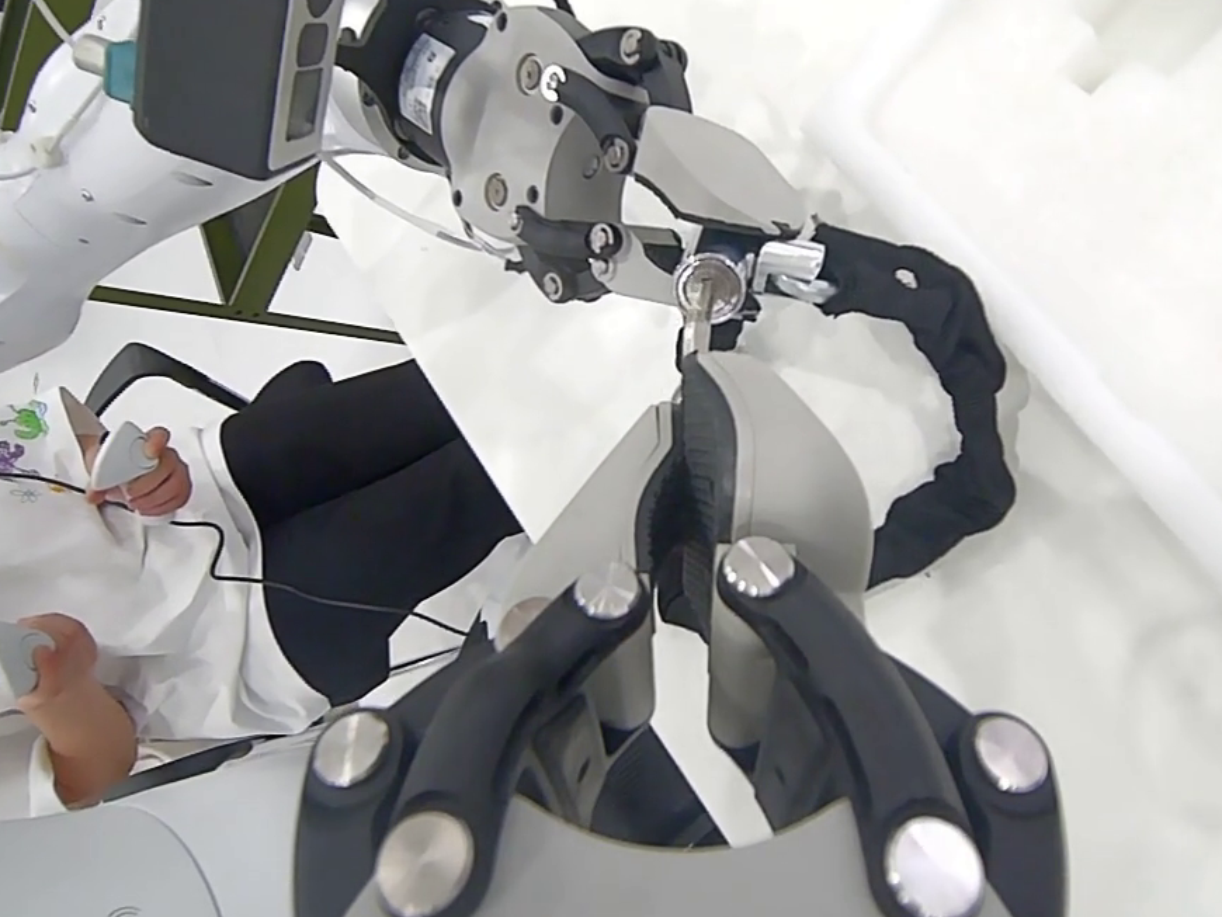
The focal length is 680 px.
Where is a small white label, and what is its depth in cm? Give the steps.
Location: (429, 58)
Opposite edges: (413, 123), (434, 40)
Size in the image = √((434 − 413)² + (123 − 40)²) = 86 px
Actual size ≈ 3.0 cm
Distance from the camera = focal length × actual size ÷ size in the image = 680 × 3.0 ÷ 86 = 23.7 cm
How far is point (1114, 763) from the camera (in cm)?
23.4
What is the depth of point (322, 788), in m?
0.07
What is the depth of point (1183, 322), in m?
0.20
